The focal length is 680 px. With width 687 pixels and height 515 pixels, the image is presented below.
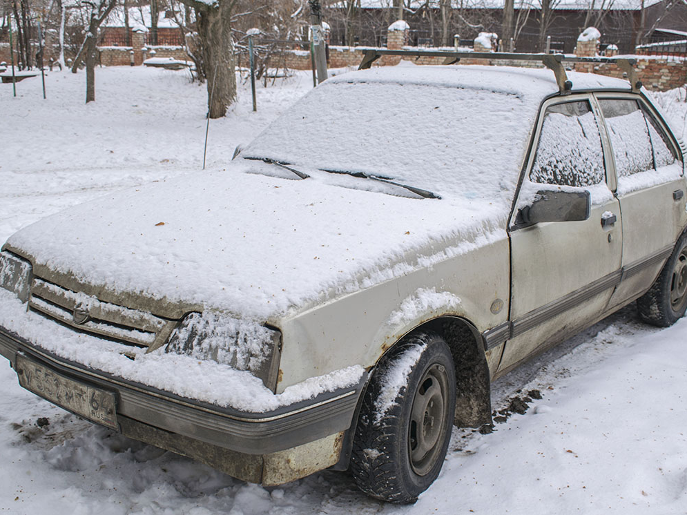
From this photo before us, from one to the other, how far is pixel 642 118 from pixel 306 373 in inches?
120

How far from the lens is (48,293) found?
2.44 meters

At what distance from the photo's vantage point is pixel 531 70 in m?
3.63

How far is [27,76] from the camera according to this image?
22.8 meters

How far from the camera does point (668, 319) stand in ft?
14.2

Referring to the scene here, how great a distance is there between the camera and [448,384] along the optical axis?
265 centimetres

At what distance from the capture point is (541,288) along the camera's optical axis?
2.98 meters

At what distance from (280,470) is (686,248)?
3.46 metres

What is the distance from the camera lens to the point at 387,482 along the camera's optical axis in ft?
7.65

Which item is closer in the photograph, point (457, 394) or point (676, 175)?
point (457, 394)

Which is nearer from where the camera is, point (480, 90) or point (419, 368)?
point (419, 368)

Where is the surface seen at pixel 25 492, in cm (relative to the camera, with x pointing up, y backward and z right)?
(-84, -243, -114)

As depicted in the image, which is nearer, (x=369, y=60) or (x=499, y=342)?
(x=499, y=342)

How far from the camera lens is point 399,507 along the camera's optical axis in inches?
97.8

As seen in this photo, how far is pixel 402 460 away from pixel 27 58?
30697mm

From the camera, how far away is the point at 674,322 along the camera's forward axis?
445 cm

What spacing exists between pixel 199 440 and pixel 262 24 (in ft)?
79.6

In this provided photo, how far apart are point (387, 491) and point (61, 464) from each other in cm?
129

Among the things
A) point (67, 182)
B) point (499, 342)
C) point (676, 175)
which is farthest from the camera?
point (67, 182)

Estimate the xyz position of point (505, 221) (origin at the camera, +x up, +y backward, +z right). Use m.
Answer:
(0.15, -2.79, 0.67)

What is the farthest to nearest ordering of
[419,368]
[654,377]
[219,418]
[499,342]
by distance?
[654,377] → [499,342] → [419,368] → [219,418]

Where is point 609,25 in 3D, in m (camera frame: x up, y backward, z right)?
(14.76, -42.71, 16.89)

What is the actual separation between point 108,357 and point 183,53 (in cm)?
2905
